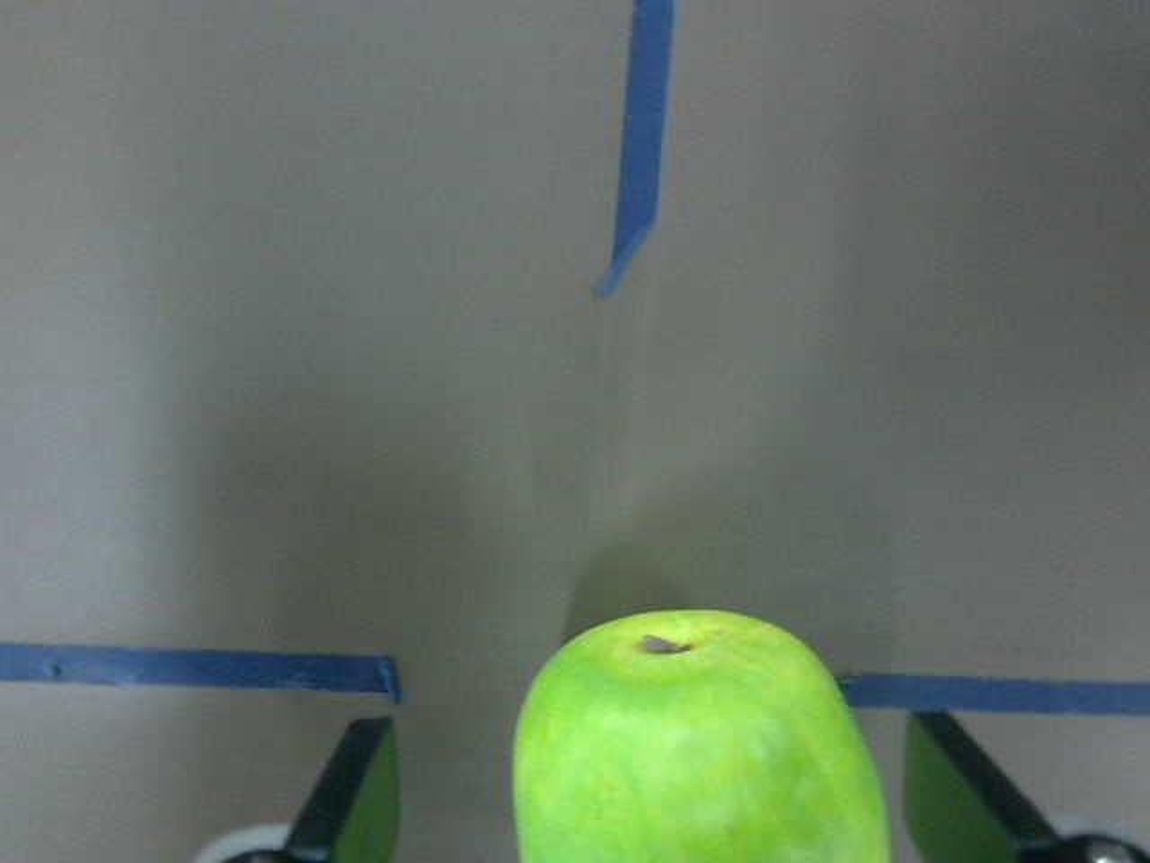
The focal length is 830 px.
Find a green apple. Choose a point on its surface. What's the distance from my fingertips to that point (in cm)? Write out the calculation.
Where the fingertips would meet: pixel (644, 733), depth ~ 16.0 cm
Green apple: pixel (689, 736), depth ~ 16.2 cm
Ahead = object depth - fingertip depth = 16.2 - 16.0 = 0.2 cm
Right of the fingertips ~ 0.9 cm
Down from the fingertips ~ 0.1 cm
Total distance = sqrt(ahead**2 + right**2 + down**2) = sqrt(0.2**2 + 0.9**2 + 0.1**2) = 0.9 cm
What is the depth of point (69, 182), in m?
0.194
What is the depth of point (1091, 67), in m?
0.206
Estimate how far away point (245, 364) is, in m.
0.202
